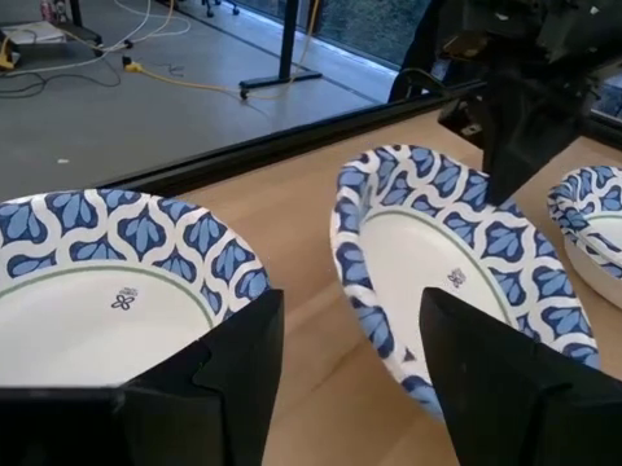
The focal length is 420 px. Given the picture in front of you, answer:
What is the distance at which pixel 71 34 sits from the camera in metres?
2.670

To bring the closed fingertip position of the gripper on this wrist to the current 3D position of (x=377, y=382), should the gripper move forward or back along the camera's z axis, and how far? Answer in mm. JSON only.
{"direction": "forward", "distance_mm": 117}

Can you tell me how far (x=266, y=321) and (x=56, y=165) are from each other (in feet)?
6.715

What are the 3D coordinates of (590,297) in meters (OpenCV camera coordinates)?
(0.213, 0.049, 0.314)

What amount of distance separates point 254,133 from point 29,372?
2.177 m

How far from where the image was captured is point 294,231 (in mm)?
313

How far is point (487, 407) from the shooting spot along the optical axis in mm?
73

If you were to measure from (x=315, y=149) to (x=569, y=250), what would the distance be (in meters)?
0.240

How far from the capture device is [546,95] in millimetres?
262

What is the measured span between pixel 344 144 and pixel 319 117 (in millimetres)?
2224

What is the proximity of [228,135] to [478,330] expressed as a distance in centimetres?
226.7

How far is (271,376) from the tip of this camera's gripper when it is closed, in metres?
0.028

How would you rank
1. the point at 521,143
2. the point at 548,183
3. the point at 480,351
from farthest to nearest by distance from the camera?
the point at 548,183 → the point at 521,143 → the point at 480,351

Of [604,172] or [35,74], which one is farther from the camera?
[35,74]

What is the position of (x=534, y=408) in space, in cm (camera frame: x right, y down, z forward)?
(3.2, 2.5, 6.0)

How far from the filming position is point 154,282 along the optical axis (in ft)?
0.837

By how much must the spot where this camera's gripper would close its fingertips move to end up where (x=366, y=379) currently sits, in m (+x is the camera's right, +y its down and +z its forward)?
(0.019, 0.060, 0.118)

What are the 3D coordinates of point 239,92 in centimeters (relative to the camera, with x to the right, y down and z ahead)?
(-45.4, -88.9, 266.0)

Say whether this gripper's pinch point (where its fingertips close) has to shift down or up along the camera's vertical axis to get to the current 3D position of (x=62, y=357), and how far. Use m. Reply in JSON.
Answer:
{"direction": "down", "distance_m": 0.042}

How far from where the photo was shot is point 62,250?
245 millimetres

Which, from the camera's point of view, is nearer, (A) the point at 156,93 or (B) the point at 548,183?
(B) the point at 548,183

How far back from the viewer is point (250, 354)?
73 millimetres

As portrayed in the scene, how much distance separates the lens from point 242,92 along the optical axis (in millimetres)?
2641

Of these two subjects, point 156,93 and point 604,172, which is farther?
point 156,93

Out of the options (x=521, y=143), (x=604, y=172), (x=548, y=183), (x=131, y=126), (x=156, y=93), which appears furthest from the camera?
(x=156, y=93)

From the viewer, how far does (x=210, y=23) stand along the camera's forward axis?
366.8 centimetres

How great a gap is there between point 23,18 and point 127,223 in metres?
3.386
